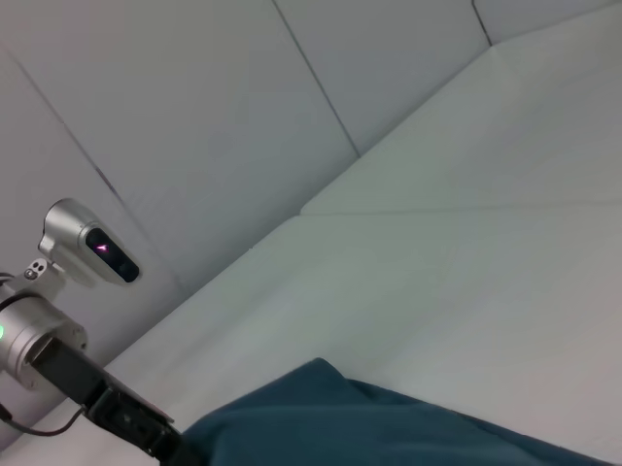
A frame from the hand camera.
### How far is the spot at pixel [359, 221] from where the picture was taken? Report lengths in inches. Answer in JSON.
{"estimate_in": 31.5}

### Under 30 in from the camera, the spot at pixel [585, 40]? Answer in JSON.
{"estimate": false}

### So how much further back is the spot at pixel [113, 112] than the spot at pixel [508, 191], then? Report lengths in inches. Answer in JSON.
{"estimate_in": 9.0}

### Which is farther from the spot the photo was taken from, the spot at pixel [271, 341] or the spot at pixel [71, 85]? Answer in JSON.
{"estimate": "spot at pixel [71, 85]"}

